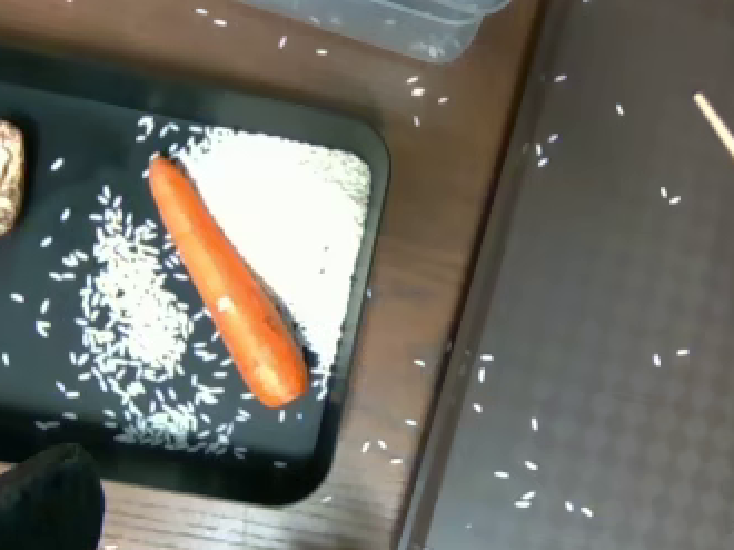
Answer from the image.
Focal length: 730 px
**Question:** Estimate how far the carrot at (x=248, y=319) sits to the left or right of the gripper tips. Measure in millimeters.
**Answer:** left 94 mm

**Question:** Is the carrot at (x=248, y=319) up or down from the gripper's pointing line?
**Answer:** down

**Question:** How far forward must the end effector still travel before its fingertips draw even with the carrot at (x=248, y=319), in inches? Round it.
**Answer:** about 9 in

